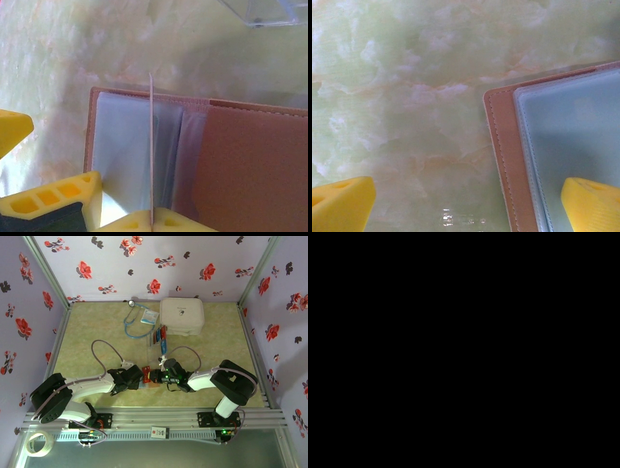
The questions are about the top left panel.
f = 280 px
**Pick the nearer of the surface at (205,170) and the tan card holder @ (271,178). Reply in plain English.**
That would be the tan card holder @ (271,178).

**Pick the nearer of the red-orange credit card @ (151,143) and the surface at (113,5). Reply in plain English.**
That would be the red-orange credit card @ (151,143).

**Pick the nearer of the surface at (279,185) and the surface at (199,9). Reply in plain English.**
That would be the surface at (279,185).

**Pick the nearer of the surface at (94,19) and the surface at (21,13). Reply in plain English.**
That would be the surface at (94,19).

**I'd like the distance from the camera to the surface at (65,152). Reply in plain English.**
Roughly 23.1cm from the viewpoint.

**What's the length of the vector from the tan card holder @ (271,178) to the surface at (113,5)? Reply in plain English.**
Best guess: 15.6cm.

